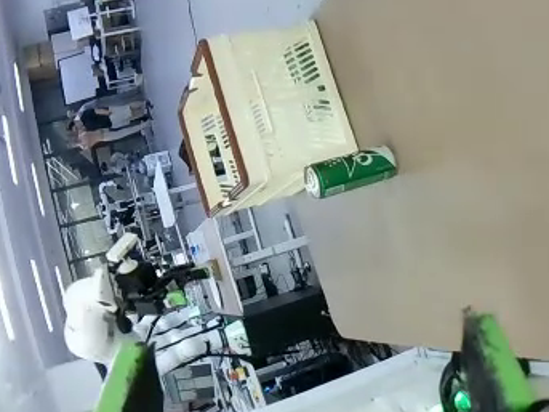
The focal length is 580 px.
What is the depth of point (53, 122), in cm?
527.1
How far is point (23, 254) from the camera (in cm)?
492.4
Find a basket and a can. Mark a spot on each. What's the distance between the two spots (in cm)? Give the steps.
Basket: pixel (261, 114), depth: about 90.9 cm
Can: pixel (372, 165), depth: about 83.1 cm
Gap in the image plane: about 18.6 cm
Depth gap = 90.9 - 83.1 = 7.8 cm
Total distance = sqrt(gap in the image plane^2 + depth gap^2) = sqrt(18.6^2 + 7.8^2) = 20.2 cm
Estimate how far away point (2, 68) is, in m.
5.06
